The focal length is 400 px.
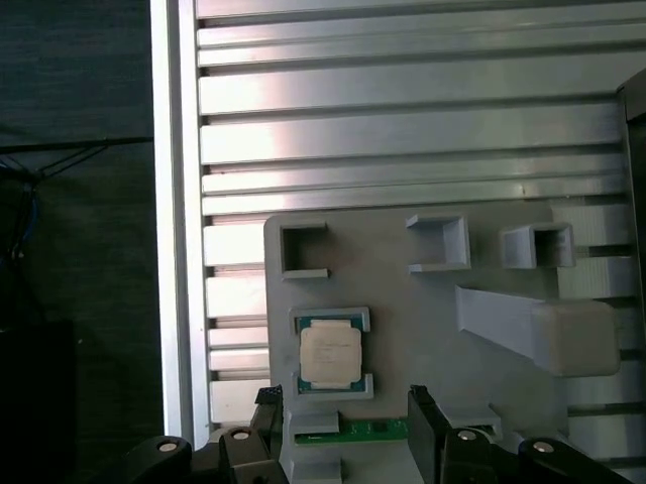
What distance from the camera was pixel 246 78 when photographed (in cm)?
31.7

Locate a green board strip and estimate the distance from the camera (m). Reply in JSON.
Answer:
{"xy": [368, 429], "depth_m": 0.281}

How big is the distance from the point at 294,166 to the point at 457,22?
173mm

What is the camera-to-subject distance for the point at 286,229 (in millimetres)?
270

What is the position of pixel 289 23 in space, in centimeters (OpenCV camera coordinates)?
(-2.5, -17.8, 31.9)

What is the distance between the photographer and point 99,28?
120.9 cm

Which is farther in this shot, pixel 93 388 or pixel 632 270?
pixel 93 388

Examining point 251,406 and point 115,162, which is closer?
point 251,406

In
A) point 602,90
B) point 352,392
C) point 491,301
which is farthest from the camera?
point 602,90

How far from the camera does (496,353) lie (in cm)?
29.6

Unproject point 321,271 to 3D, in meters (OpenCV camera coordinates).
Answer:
(0.000, 0.017, 0.263)

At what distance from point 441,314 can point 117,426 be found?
46.22 inches

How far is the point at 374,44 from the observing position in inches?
12.43

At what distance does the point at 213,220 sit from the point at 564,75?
0.30m

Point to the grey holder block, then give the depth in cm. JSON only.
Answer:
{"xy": [404, 304], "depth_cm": 29.9}

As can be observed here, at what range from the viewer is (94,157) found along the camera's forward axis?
1.19 meters

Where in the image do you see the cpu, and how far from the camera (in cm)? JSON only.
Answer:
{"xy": [330, 353], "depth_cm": 28.3}

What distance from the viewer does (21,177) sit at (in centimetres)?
104.1

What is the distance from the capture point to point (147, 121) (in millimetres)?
1188

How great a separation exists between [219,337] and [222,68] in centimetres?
21.4
